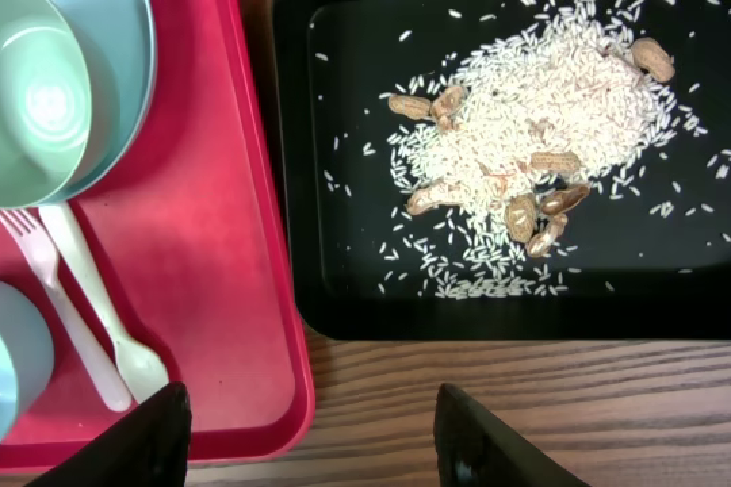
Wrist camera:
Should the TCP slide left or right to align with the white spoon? Left for the white spoon.
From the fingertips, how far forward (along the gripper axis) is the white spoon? Around 15.7 centimeters to go.
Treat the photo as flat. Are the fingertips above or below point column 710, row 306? The fingertips appear below point column 710, row 306 in the photo.
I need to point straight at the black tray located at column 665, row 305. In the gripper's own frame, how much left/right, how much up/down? You'd move 18.9 centimeters right and 5.6 centimeters down.
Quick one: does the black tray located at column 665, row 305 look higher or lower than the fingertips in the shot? The black tray located at column 665, row 305 is higher in the shot.
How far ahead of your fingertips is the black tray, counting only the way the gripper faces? About 12.8 centimeters.
